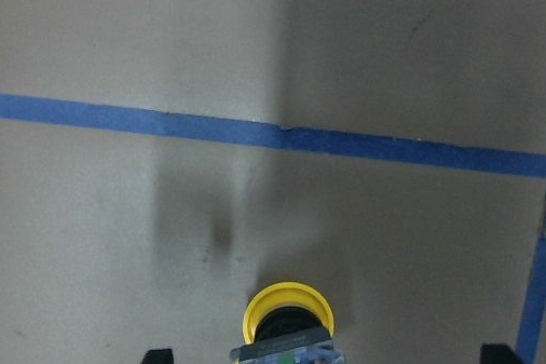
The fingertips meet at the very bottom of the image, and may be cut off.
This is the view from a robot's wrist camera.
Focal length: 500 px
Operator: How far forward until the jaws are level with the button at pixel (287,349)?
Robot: About 0.008 meters.
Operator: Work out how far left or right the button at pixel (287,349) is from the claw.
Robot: 0.012 meters left.
